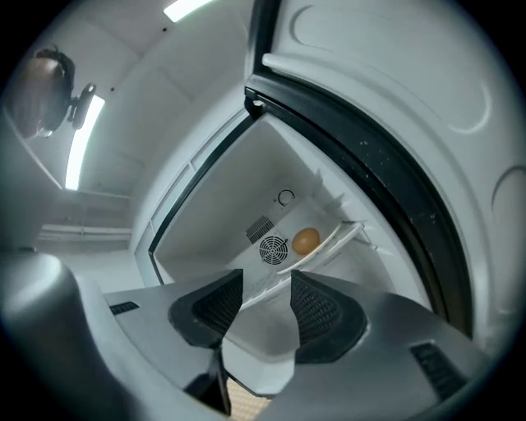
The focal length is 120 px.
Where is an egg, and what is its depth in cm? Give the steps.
Pixel: (306, 241)
Opposite edges: (292, 249), (318, 233)
Size in the image = sqrt((318 - 292)^2 + (249 - 233)^2) = 31 px
Actual size ≈ 5.3 cm
Distance = focal length * actual size / size in the image = 120 * 5.3 / 31 = 20.5 cm
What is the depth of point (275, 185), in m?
0.338
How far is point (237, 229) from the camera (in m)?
0.377
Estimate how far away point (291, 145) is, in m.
0.150
